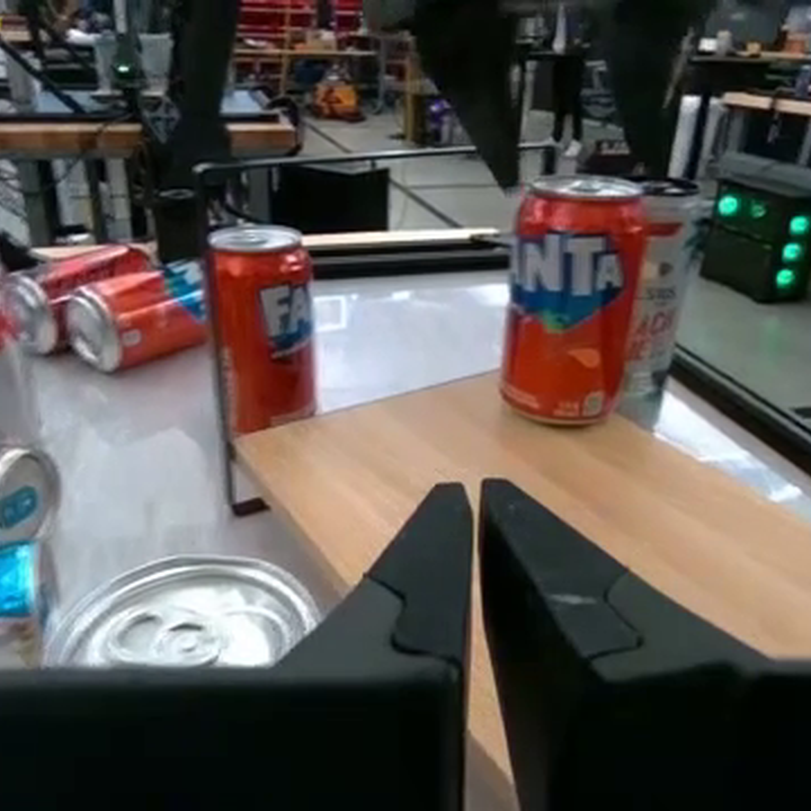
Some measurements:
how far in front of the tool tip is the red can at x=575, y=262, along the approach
About 25.5 cm
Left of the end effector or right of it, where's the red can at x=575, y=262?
Right
